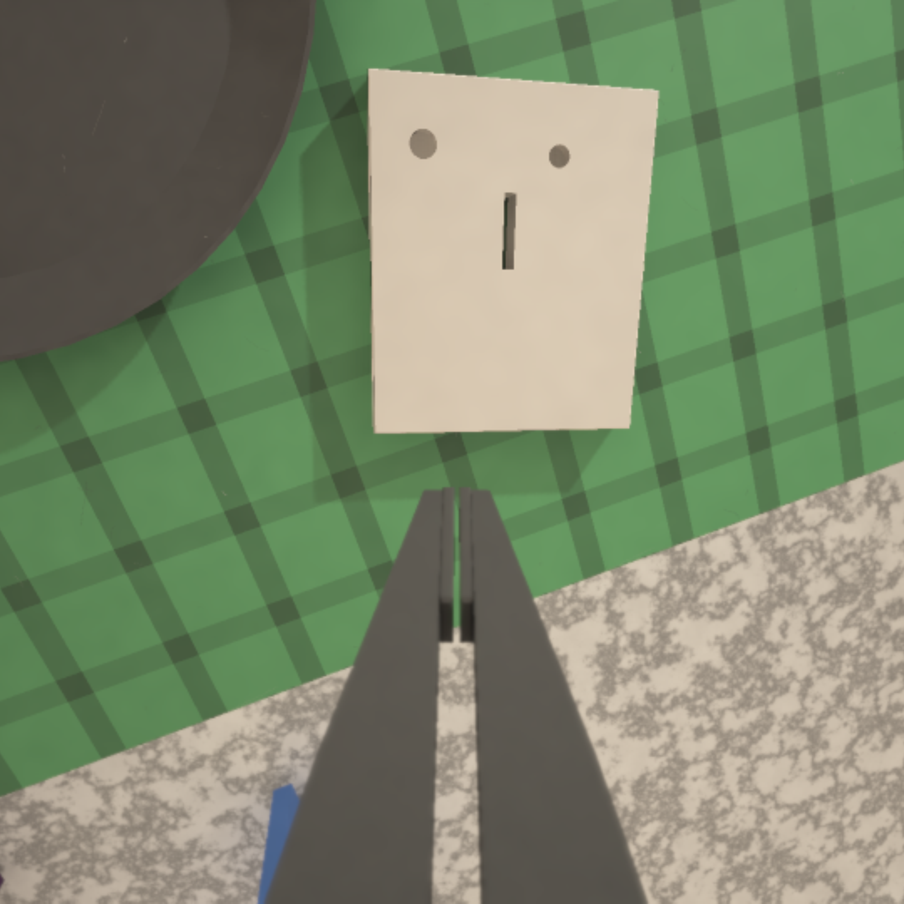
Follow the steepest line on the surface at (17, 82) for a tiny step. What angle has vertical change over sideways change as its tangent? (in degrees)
0
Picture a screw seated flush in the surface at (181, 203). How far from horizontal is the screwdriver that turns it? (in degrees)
64
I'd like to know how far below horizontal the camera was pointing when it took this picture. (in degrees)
73
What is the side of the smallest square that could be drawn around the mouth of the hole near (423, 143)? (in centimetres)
1
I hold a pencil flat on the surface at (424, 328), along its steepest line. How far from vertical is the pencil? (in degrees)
90
